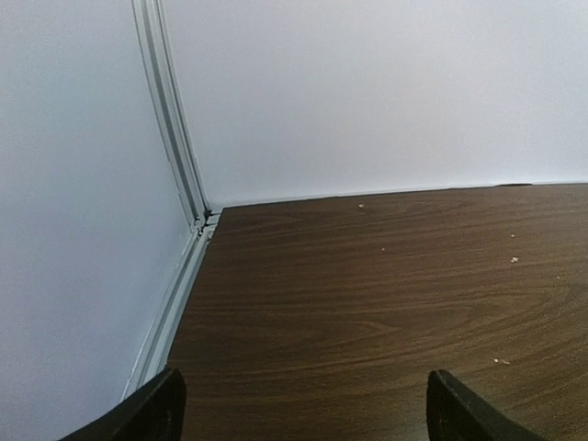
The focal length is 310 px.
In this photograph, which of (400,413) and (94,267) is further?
(94,267)

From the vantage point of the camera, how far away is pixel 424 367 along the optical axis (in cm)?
20.8

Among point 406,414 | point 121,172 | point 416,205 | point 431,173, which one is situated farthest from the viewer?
point 431,173

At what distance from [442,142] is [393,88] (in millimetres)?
114

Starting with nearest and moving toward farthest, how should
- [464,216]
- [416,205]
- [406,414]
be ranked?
[406,414] → [464,216] → [416,205]

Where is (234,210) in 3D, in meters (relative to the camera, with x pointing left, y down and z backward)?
(0.097, -0.027, -0.443)

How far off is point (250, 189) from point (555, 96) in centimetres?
54.5

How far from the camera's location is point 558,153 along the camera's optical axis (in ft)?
1.361

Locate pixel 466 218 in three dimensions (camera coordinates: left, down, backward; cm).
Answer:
(-21.5, -1.5, -36.3)

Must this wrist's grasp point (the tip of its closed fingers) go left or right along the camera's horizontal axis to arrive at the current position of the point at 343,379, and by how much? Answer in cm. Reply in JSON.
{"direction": "right", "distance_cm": 3.0}

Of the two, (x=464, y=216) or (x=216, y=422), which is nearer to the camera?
(x=216, y=422)

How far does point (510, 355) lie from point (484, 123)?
0.357 metres

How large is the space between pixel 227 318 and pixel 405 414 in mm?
177

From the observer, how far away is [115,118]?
0.904 feet

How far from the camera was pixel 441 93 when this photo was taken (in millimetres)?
387

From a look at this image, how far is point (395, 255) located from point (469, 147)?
0.249 metres

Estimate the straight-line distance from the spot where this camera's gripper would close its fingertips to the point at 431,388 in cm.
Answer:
4.3

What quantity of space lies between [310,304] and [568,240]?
0.341m

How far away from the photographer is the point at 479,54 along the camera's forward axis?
350mm

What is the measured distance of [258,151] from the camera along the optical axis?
0.443 m

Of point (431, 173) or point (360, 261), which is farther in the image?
point (431, 173)

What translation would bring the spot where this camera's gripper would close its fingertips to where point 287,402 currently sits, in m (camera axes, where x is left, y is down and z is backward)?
(0.011, 0.073, -0.107)

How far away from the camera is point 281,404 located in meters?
0.199

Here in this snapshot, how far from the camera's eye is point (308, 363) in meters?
0.227

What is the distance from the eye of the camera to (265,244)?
14.39 inches

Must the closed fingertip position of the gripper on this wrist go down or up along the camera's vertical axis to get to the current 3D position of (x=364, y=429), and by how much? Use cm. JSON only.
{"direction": "down", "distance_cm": 8.2}

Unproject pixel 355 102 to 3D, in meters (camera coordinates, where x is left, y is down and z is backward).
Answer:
(-0.075, -0.177, -0.401)
